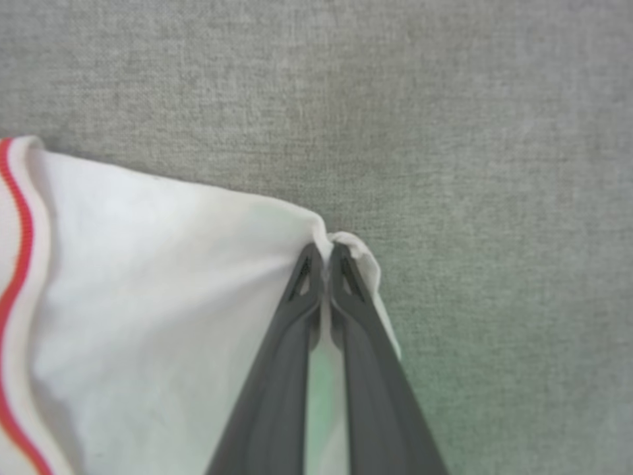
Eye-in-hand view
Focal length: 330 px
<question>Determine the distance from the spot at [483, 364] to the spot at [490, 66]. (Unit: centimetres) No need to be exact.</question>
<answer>Around 9 cm</answer>
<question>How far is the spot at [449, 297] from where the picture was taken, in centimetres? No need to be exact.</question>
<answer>Around 9 cm</answer>
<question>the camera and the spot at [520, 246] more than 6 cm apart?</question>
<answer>Yep</answer>
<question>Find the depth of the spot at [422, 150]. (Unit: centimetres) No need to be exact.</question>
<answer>Around 9 cm</answer>
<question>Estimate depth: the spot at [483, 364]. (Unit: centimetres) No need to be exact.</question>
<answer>Around 9 cm</answer>
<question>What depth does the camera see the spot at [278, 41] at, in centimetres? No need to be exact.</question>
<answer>Around 9 cm</answer>
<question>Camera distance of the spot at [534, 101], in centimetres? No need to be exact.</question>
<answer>Around 9 cm</answer>
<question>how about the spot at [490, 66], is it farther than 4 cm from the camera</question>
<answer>Yep</answer>
